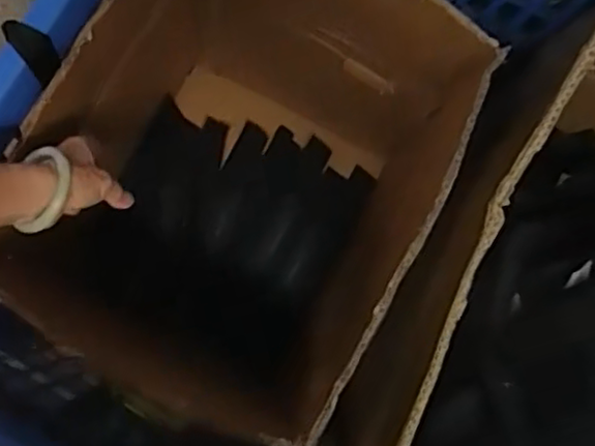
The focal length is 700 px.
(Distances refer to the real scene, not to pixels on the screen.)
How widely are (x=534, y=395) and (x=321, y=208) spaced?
37.2 cm

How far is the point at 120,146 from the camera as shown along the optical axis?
0.850 metres

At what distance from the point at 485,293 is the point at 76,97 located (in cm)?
47.4

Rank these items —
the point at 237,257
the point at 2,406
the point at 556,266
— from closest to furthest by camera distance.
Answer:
1. the point at 2,406
2. the point at 556,266
3. the point at 237,257

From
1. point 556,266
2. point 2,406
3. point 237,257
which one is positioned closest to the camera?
point 2,406

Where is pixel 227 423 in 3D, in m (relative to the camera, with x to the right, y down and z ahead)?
(-0.056, 0.156, 0.551)

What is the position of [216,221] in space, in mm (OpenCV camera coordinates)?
(-114, -2, 971)

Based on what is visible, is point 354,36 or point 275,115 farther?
point 275,115

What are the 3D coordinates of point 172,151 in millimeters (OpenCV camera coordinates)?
(-180, -102, 978)

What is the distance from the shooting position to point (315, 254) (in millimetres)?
947

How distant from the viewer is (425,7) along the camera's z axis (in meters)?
0.627

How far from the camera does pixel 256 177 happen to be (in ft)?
3.267

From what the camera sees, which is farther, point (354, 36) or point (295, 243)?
point (295, 243)

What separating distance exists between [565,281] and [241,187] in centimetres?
43.8

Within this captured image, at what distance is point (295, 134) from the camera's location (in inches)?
39.87

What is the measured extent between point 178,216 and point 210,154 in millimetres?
101

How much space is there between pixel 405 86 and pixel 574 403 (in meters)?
0.370

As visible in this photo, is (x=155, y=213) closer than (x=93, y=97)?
No

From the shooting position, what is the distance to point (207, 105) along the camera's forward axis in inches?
40.04

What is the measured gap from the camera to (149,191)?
0.970 metres

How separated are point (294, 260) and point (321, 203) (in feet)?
0.305

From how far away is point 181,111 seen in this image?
0.990 meters

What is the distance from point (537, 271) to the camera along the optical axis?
29.51 inches
